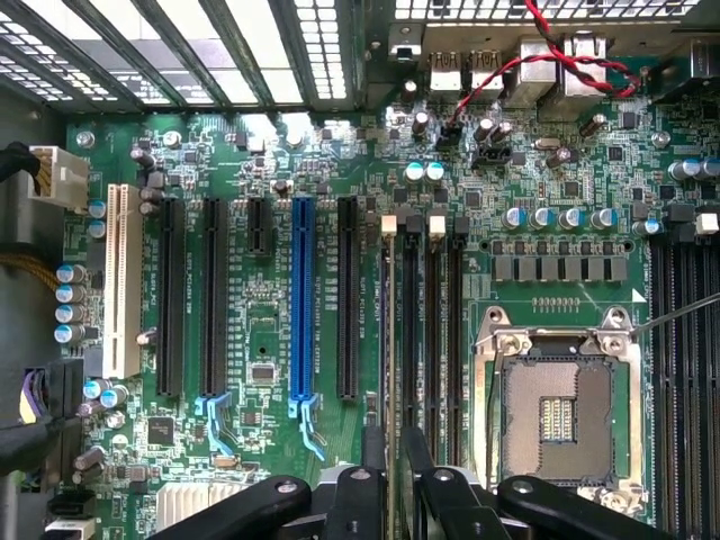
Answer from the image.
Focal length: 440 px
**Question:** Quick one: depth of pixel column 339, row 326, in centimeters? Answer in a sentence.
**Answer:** Pixel column 339, row 326 is at a depth of 20.3 cm.

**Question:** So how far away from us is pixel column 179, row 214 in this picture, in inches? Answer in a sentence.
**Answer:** Along the camera's viewing axis, pixel column 179, row 214 is 8.0 in out.

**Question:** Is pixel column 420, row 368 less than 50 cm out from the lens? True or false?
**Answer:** true

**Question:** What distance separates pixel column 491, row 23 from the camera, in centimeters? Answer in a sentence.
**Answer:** Looking through the camera, pixel column 491, row 23 is about 17.2 cm away.

